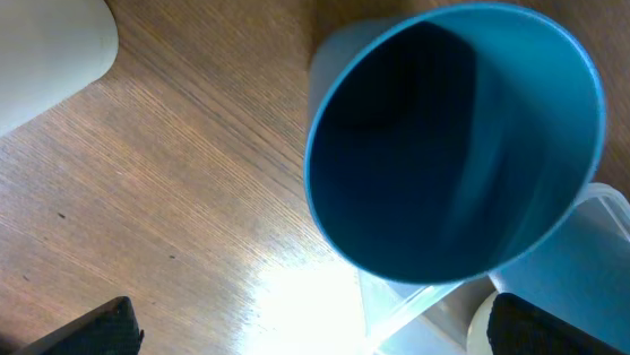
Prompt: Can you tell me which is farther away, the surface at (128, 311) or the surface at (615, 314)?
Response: the surface at (615, 314)

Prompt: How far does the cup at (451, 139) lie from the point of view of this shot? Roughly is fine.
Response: about 19 centimeters

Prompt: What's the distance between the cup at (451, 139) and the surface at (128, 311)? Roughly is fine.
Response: about 16 centimeters

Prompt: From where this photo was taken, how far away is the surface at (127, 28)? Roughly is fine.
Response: about 24 centimeters

